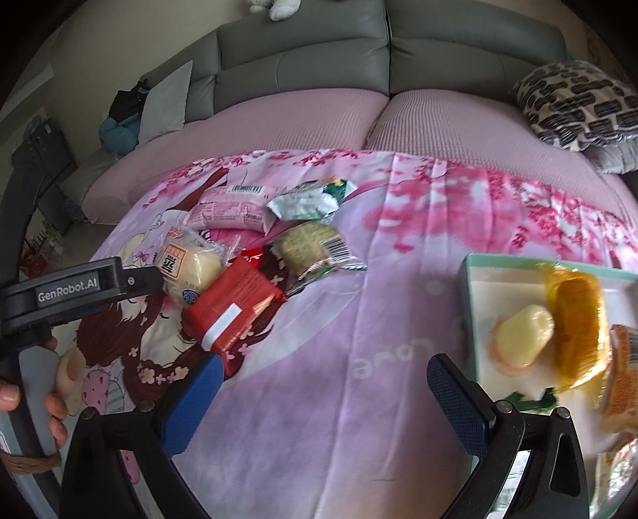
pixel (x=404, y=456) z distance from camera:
0.112 m
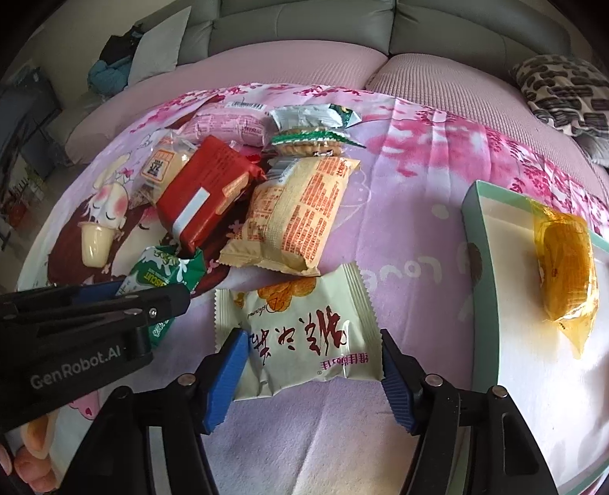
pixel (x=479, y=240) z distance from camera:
0.118 m
